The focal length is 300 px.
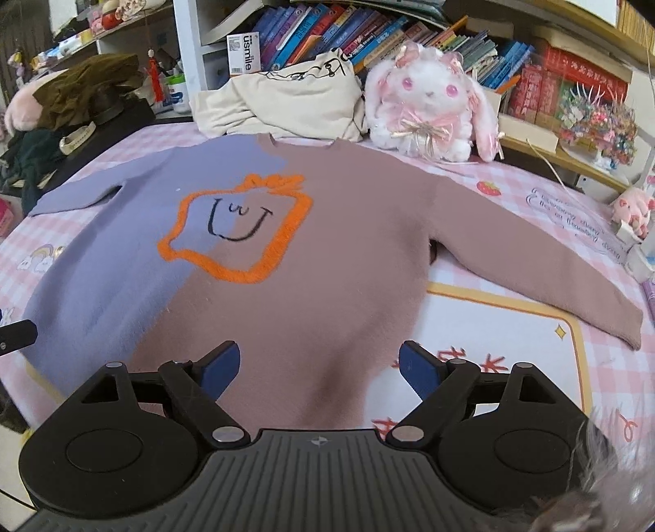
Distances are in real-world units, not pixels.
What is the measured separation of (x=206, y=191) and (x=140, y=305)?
0.162 metres

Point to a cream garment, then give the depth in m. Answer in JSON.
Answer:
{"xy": [283, 102], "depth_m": 0.470}

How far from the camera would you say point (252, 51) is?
477 mm

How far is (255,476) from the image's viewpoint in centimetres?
4.4

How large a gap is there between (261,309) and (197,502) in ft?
0.638

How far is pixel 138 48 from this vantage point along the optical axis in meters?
0.640

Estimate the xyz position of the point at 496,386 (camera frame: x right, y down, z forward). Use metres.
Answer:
(0.056, 0.035, 0.078)

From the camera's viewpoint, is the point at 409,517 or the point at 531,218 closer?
the point at 409,517

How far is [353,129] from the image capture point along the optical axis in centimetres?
44.7

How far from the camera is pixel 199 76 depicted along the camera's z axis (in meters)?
0.499

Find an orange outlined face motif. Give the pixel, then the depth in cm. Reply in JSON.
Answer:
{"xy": [242, 229], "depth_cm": 29.2}

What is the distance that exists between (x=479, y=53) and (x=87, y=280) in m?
0.669

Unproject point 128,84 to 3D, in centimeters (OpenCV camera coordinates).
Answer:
(-49.7, -49.7, 58.2)

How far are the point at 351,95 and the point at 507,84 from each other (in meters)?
0.269

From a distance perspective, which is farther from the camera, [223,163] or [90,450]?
[223,163]

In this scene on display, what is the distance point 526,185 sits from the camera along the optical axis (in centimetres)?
37.8

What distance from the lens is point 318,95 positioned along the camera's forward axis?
458mm

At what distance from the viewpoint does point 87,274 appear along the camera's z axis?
0.260 meters

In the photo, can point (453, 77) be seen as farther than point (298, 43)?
No

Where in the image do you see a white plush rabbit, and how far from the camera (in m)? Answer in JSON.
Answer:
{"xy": [430, 111], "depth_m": 0.361}
